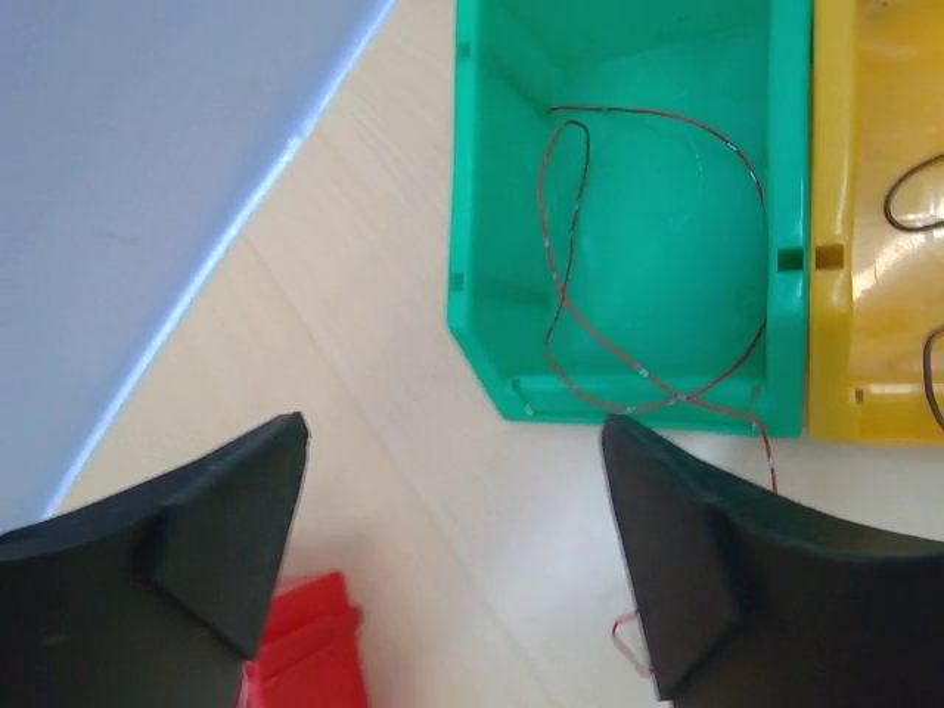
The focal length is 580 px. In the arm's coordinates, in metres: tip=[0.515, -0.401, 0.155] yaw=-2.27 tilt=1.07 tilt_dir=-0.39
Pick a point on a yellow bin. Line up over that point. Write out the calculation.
Yellow bin: pixel (876, 291)
Going straight down, the gripper lands at: (588, 421)
Gap right in the image ≈ 0.106 m
Gap up in the image ≈ 0.048 m
Image right, in the arm's axes = (cos(yaw), sin(yaw)) = (cos(-2.27), sin(-2.27)) = (-0.644, -0.765)
Image up, in the arm's axes = (-sin(yaw), cos(yaw)) = (0.765, -0.644)
Move = gap right × image right + gap up × image up = 0.106 × (-0.644, -0.765) + 0.048 × (0.765, -0.644) = (-0.032, -0.112) m
Goal = tip + move = (0.515, -0.401) + (-0.032, -0.112) = (0.483, -0.513) m
Length of the move = √((-0.032)² + (-0.112)²) = 0.116 m
Already lined up (within 0.02 m)? 0.116 ≥ 0.02, so no
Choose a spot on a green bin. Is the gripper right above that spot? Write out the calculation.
Green bin: pixel (683, 264)
Going straight down, the gripper lands at: (588, 421)
Gap right in the image ≈ 0.036 m
Gap up in the image ≈ 0.069 m
Image right, in the arm's axes = (cos(yaw), sin(yaw)) = (cos(-2.27), sin(-2.27)) = (-0.644, -0.765)
Image up, in the arm's axes = (-sin(yaw), cos(yaw)) = (0.765, -0.644)
Move = gap right × image right + gap up × image up = 0.036 × (-0.644, -0.765) + 0.069 × (0.765, -0.644) = (0.030, -0.072) m
Goal = tip + move = (0.515, -0.401) + (0.030, -0.072) = (0.545, -0.473) m
Length of the move = √(0.030² + (-0.072)²) = 0.078 m
Lined up (within 0.02 m)? 0.078 ≥ 0.02, so no
